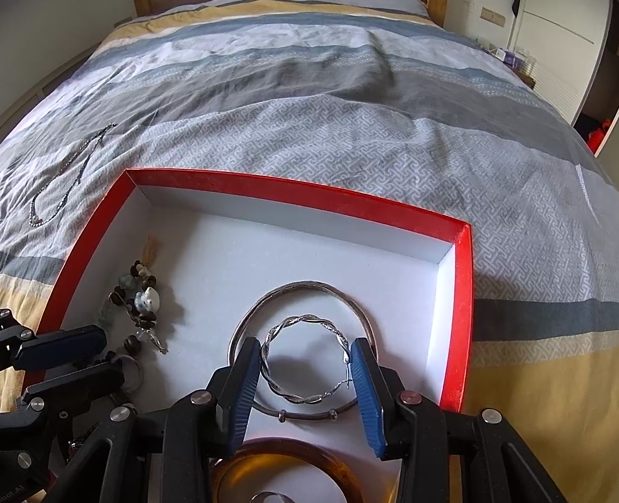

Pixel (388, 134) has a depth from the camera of 8 in.
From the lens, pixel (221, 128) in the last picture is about 9 in away.
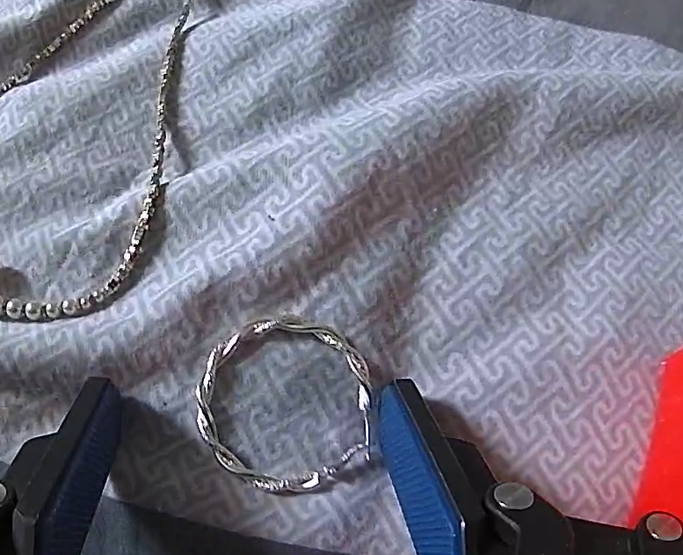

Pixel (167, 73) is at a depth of 6 in.
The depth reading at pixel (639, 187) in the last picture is 6 in.
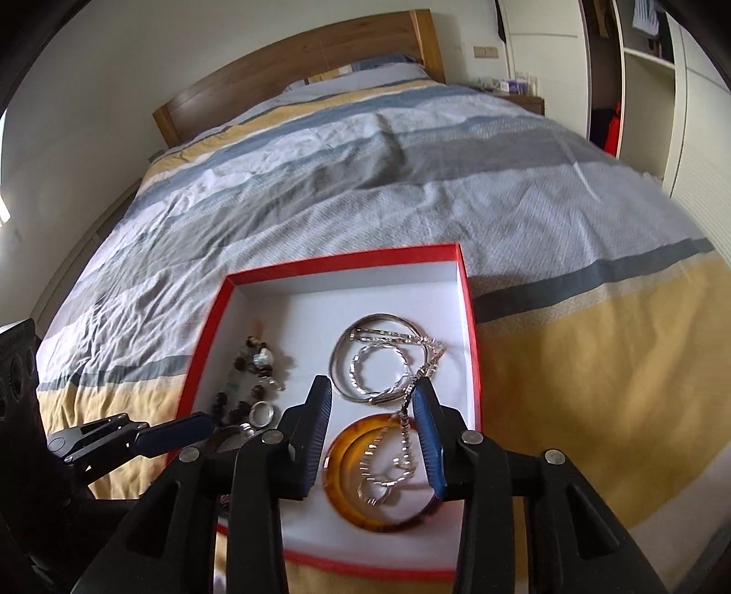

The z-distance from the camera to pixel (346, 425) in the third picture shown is 7 in.
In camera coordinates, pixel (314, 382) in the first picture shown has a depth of 5 in.
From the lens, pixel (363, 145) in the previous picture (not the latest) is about 6 in away.
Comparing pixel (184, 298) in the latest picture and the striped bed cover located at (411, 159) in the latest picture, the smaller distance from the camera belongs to pixel (184, 298) in the latest picture.
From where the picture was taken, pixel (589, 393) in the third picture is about 5 in away.
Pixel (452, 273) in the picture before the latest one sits 5 in from the camera.
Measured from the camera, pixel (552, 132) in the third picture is 14 in away.
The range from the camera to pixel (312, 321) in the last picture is 9 in.
